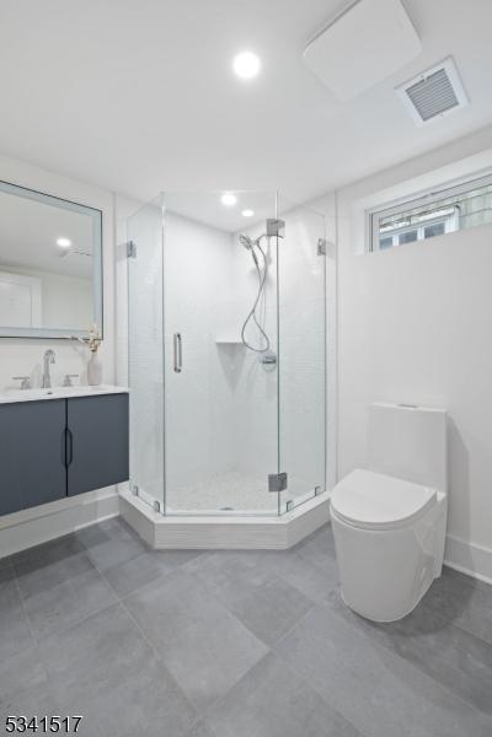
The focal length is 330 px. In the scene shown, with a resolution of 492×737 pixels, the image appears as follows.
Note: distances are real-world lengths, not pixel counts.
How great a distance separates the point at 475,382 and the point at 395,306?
2.07 feet

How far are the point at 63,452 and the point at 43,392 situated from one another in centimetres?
36

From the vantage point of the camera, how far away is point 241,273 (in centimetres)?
266

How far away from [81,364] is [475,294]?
2.46 metres

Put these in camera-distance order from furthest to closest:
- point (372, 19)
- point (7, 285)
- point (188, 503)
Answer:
point (188, 503), point (7, 285), point (372, 19)

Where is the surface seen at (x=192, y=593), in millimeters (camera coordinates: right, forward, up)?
(-262, 1636, -1106)

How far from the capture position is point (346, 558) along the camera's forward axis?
1511 millimetres

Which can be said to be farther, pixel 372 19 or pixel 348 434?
pixel 348 434

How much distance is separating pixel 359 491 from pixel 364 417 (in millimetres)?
740

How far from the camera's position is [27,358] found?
2.08 meters

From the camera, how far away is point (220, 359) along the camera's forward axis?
9.24ft

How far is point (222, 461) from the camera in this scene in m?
2.86

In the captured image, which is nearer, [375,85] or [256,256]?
[375,85]

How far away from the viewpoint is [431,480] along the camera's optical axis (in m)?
1.81

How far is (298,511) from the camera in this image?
2.14 m

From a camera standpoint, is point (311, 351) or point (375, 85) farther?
point (311, 351)

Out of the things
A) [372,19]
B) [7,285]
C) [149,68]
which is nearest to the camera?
[372,19]

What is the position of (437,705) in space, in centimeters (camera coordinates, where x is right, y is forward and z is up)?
(64, 112, -113)

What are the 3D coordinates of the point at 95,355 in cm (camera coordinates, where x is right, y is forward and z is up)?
(-101, 224, 9)

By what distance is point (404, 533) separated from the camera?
1405 millimetres

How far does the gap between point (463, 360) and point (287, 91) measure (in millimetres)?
1601

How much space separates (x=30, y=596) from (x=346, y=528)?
1.57 metres

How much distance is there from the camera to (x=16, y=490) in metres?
1.70
